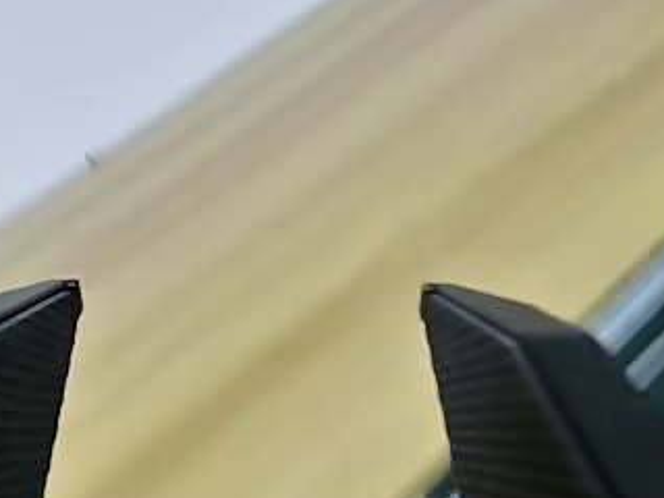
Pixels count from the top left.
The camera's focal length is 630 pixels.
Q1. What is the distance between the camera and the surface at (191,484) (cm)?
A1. The estimated depth of the surface at (191,484) from the camera is 26.0 cm.

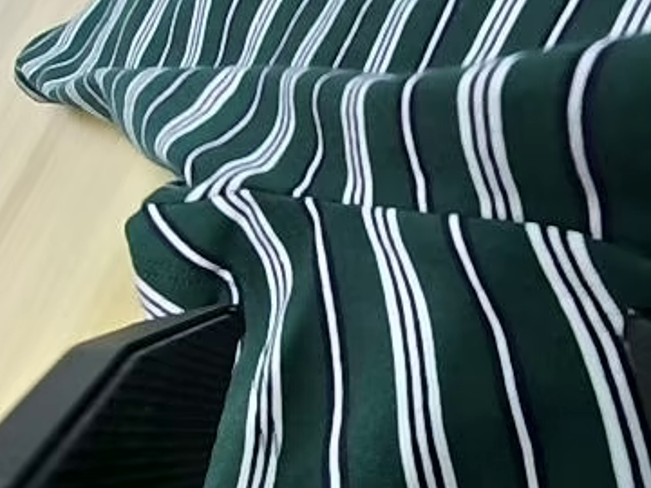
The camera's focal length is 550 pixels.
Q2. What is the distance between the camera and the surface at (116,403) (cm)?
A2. The estimated depth of the surface at (116,403) from the camera is 6.7 cm.

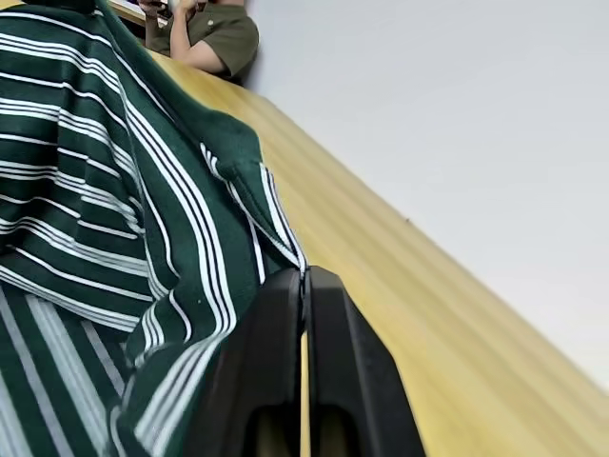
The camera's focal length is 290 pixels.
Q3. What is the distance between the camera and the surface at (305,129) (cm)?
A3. The estimated depth of the surface at (305,129) from the camera is 86.0 cm.

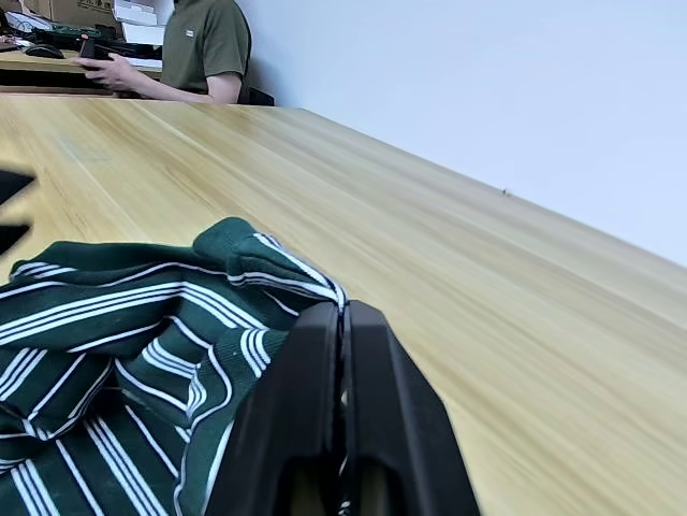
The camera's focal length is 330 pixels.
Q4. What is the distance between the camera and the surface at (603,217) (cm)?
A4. The estimated depth of the surface at (603,217) from the camera is 57.1 cm.

